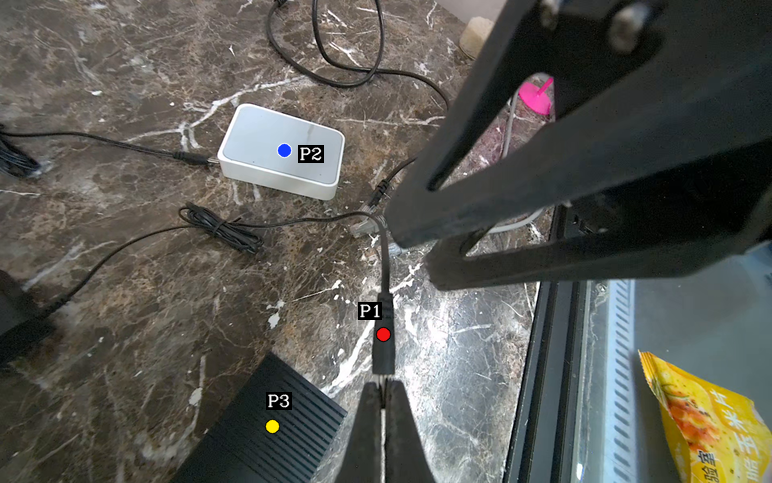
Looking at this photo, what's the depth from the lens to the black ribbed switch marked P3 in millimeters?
164
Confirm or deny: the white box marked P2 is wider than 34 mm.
Yes.
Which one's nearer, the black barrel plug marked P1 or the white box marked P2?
black barrel plug
